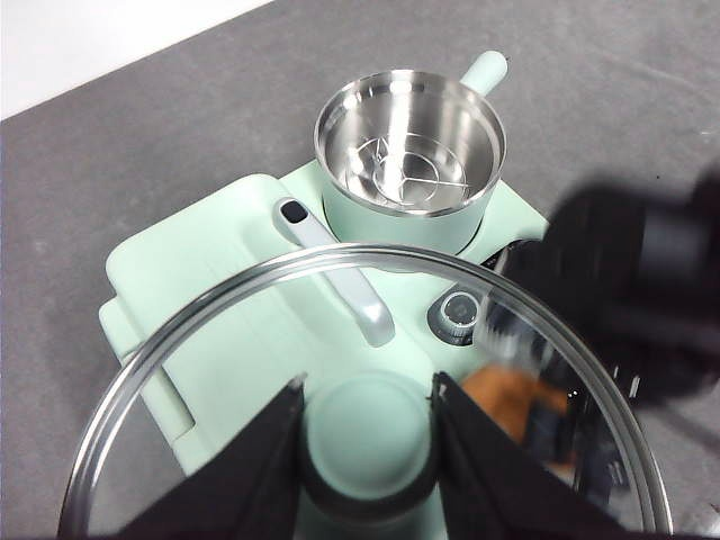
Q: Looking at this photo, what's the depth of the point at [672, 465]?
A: 0.429 m
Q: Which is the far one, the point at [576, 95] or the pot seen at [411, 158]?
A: the point at [576, 95]
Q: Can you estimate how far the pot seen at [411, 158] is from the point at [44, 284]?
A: 0.377 m
